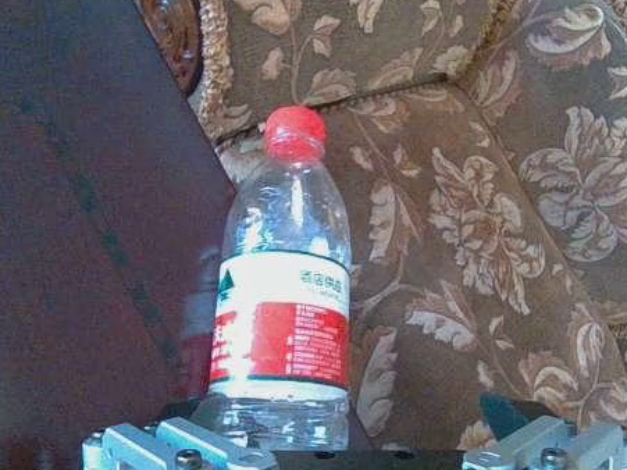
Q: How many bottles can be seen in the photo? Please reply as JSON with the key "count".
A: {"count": 1}
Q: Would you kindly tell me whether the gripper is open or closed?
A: It is open
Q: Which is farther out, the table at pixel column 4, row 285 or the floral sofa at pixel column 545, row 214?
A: floral sofa
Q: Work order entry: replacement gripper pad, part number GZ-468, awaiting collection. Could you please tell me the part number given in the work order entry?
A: The part number is GZ-468.
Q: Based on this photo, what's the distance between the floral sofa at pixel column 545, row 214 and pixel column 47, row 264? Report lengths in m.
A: 1.010
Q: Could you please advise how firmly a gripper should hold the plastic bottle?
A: Gently, to avoid crushing it
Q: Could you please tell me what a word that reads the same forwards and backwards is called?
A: A palindrome
